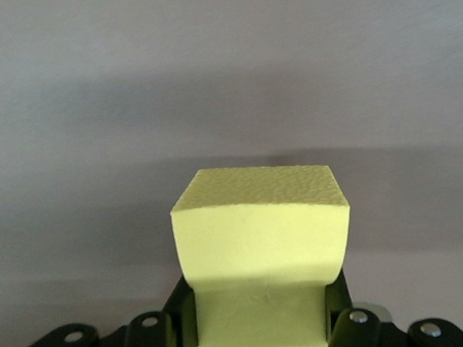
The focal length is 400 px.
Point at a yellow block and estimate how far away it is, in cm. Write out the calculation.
Location: (261, 231)
Edge pixels: (184, 274), (340, 268)
Span in pixels = √((340 − 184)² + (274 − 268)²) = 156 px
Real span ≈ 5.2 cm
Depth = focal length × real span ÷ span in pixels = 400 × 5.2 ÷ 156 = 13.3 cm
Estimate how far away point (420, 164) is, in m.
0.231
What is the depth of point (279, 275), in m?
0.132
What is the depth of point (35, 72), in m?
0.237
